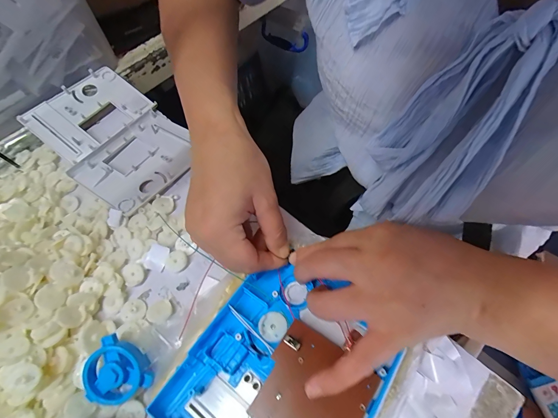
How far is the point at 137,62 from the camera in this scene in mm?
478

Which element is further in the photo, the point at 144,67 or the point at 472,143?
the point at 144,67

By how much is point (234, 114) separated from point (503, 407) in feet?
1.03

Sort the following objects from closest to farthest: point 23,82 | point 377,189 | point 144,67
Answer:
point 377,189 < point 23,82 < point 144,67

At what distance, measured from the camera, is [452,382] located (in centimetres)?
22.8

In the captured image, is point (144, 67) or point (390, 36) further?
point (144, 67)

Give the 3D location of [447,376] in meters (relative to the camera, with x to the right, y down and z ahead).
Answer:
(0.140, 0.139, 0.230)

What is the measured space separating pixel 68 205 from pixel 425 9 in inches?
16.17

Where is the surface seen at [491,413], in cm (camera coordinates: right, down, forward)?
(16.7, 16.1, 21.7)

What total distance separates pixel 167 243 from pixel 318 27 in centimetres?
25.1

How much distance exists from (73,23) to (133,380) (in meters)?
0.47

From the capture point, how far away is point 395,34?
0.18 meters

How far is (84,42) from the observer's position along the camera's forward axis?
0.42 m

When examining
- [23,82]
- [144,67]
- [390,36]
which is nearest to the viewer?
[390,36]

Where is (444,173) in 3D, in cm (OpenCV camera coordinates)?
(10.5, -2.3, 17.9)

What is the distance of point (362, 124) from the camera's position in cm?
23.4

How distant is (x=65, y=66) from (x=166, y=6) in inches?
10.10

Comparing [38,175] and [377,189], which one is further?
[38,175]

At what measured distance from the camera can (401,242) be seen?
0.18 metres

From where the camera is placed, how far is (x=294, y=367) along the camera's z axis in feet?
0.69

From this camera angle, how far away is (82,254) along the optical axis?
30.4 cm

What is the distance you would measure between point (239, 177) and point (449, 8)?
6.14 inches

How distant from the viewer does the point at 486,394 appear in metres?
0.22
